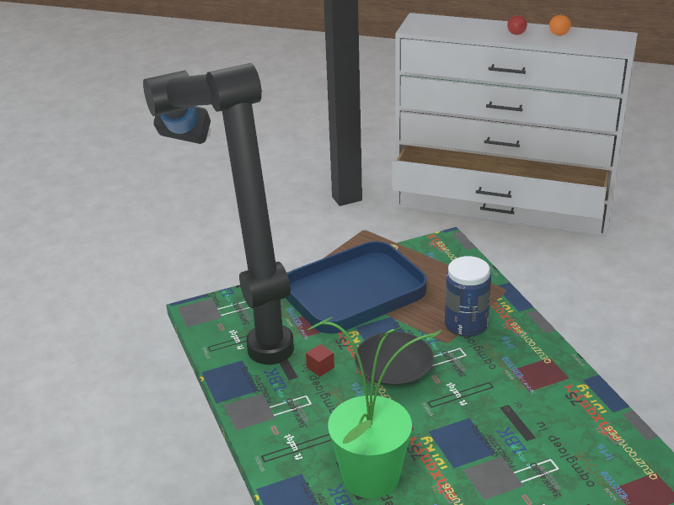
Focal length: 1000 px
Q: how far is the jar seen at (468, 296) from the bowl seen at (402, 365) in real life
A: About 0.17 m
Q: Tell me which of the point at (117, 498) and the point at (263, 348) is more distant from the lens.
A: The point at (117, 498)
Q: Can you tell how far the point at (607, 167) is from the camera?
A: About 3.36 m
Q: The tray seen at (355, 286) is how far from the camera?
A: About 2.03 m
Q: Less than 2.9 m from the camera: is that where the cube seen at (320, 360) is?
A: Yep
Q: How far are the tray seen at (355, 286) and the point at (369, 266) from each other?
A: About 0.08 m
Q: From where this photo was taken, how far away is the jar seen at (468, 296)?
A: About 1.83 m
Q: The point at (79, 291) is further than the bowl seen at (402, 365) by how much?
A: About 1.54 m
